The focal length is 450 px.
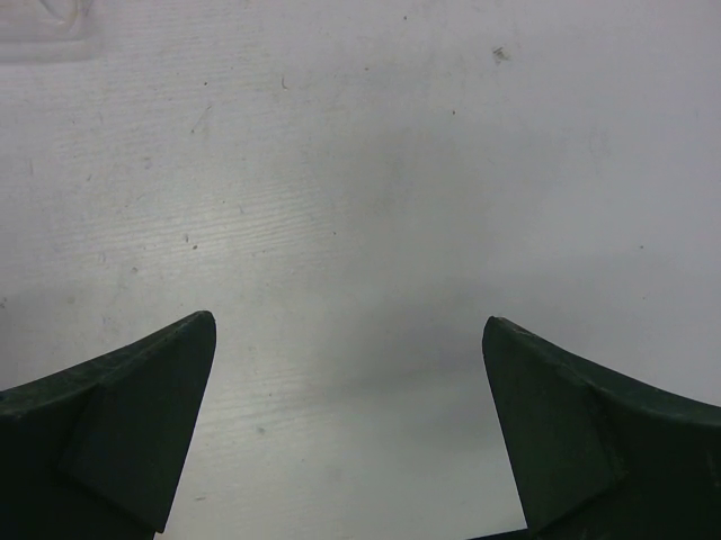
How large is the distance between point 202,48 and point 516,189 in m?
0.221

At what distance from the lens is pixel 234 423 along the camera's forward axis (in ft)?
0.915

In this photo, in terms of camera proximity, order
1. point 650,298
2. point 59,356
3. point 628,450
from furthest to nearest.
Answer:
point 650,298 → point 59,356 → point 628,450

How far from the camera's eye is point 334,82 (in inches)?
11.17

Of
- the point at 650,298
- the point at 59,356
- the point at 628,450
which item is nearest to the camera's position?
the point at 628,450

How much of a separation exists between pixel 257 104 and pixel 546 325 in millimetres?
237

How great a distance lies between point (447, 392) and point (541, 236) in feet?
0.391

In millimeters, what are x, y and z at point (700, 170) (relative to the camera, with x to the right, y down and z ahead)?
(233, -67, 299)

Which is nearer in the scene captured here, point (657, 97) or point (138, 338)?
point (138, 338)

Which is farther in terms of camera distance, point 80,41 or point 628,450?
point 80,41

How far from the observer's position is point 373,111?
0.285 metres

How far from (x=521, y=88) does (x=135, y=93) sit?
9.77 inches

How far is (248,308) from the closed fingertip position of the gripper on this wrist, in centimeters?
14.6

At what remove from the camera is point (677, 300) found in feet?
0.975

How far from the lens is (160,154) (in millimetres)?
277

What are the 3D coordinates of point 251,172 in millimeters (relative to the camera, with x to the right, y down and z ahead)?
(-67, -61, 280)

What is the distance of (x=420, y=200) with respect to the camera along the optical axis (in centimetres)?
28.7

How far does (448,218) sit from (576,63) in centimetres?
13.7

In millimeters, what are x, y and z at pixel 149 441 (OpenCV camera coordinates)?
(-49, 41, 104)

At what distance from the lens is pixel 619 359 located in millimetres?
294

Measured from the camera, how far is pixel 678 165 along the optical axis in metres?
0.298

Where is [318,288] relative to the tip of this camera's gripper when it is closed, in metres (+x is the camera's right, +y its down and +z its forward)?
(-0.022, -0.006, 0.133)

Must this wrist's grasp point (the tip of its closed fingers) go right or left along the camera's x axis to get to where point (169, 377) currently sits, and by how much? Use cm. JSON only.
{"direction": "left", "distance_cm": 4.6}

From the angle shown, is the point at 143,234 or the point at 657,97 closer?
the point at 143,234

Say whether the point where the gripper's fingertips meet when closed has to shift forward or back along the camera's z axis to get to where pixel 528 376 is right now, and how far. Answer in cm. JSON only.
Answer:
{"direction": "back", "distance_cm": 4.0}

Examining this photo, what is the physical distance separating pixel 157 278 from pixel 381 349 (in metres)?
0.148

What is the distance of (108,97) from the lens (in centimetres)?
27.5
